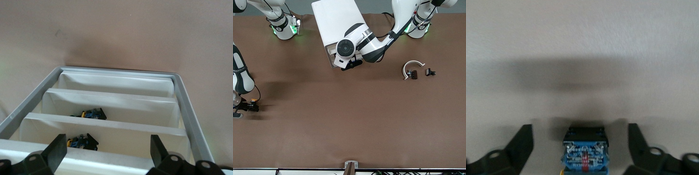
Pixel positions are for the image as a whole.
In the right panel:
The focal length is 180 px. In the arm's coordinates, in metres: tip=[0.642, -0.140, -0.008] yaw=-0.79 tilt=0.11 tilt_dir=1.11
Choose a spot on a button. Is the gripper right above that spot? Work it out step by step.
Button: pixel (584, 149)
Going straight down, the gripper lands at: (580, 128)
Offset right in the image ≈ 0.006 m
Offset up in the image ≈ -0.006 m
Image right, in the arm's axes = (cos(yaw), sin(yaw)) = (cos(-0.79), sin(-0.79)) = (0.704, -0.710)
Image up, in the arm's axes = (-sin(yaw), cos(yaw)) = (0.710, 0.704)
Move = offset right × image right + offset up × image up = 0.006 × (0.704, -0.710) + (-0.006) × (0.710, 0.704) = (0.000, -0.008) m
New position = tip + move = (0.642, -0.140) + (0.000, -0.008) = (0.642, -0.148) m
Distance to move = √(0.000² + (-0.008)²) = 0.008 m
Lined up (within 0.02 m)? 0.008 < 0.02, so yes
